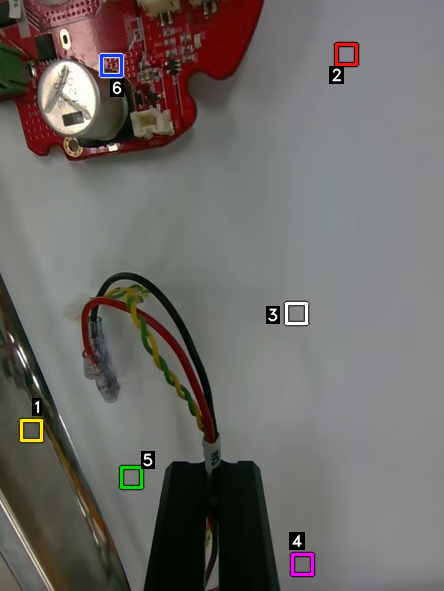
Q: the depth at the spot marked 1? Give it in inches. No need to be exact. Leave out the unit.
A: 5
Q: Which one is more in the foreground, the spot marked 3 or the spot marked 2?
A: spot marked 2
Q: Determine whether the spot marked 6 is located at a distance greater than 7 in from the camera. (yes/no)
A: no
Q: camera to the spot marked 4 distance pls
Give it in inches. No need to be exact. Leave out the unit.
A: 6
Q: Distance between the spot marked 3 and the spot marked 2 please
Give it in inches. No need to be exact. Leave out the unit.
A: 3
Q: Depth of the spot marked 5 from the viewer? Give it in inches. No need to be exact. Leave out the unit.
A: 6
